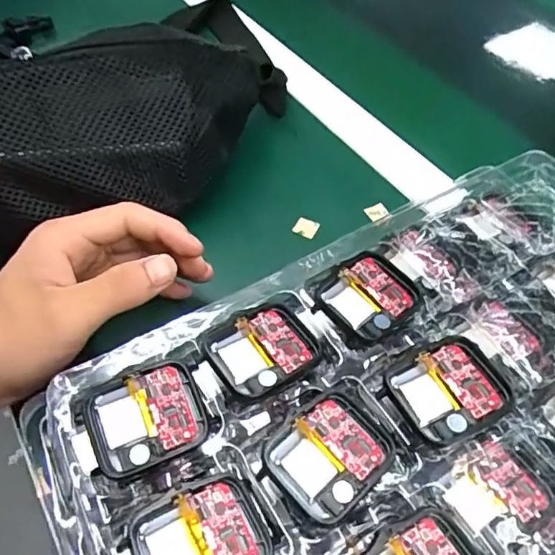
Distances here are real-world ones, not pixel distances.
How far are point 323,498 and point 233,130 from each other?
27.1 centimetres

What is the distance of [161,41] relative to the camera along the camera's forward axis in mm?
356

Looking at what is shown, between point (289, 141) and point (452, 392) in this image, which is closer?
point (452, 392)

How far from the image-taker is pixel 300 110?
18.26 inches

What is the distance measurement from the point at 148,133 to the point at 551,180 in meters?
0.241

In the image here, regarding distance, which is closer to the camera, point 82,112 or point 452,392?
point 452,392

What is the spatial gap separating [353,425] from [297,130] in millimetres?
280

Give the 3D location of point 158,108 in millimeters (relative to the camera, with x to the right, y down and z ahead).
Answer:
(-77, -108, 345)

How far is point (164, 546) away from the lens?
7.21 inches

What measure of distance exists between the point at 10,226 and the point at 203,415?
0.200 meters

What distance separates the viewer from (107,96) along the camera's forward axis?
33.6 cm

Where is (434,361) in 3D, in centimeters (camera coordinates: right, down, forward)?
(6.4, 3.4, 21.8)

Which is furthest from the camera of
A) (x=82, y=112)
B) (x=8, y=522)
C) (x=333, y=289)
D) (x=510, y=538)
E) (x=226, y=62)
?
(x=8, y=522)

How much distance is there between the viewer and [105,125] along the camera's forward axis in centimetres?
33.1

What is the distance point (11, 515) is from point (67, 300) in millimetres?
867

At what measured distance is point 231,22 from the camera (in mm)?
560

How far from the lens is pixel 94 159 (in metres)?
0.328

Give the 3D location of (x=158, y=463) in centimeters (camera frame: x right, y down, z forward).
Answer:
(-4.5, 7.0, 20.1)

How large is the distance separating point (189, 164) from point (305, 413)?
20.9 centimetres

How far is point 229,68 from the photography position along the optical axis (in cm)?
39.0

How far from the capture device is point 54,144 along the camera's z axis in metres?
0.320

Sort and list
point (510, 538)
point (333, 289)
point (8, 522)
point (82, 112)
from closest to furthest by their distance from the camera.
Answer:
point (510, 538) → point (333, 289) → point (82, 112) → point (8, 522)

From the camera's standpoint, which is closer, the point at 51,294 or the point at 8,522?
the point at 51,294
